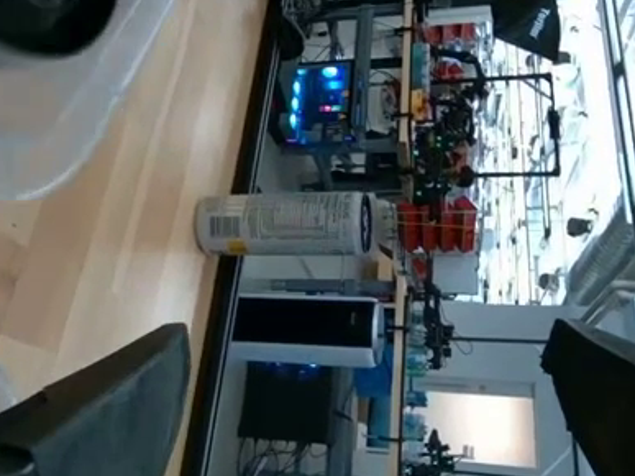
Length of the straight line joining point [289, 119] and point [433, 440] in meters? Answer: approx. 2.25m
Point [473, 320] — depth in meters? Answer: approx. 4.53m
please estimate depth for point [289, 119]
Use meters. Answer: approx. 3.51m
Tell me how far into the scene point [340, 61] sits, measured from the camera. Use meters. Answer: approx. 3.58m
